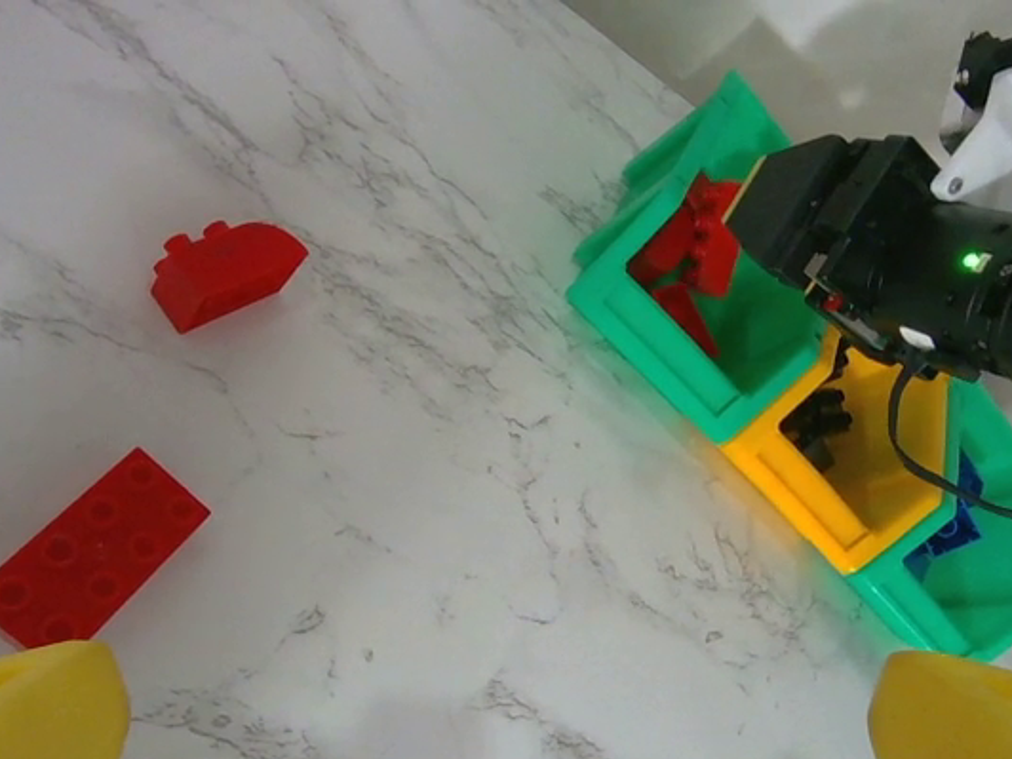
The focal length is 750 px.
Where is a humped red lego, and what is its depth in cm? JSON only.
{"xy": [227, 272], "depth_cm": 25.7}
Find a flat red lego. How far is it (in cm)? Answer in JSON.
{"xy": [88, 546], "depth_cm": 21.7}
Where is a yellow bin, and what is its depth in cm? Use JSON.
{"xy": [778, 499], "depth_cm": 41.5}
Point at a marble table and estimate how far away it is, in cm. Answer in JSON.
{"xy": [455, 571], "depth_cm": 31.4}
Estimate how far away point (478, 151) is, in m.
0.397
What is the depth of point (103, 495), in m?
0.221
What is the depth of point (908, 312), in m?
0.286
